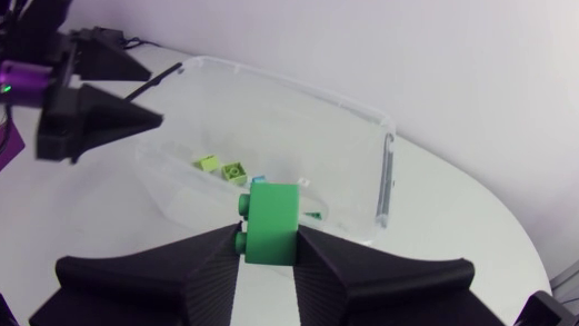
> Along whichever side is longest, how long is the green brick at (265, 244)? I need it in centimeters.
3.2 centimeters
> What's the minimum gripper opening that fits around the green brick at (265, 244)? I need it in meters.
0.020 meters
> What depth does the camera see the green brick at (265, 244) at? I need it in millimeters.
95 millimeters
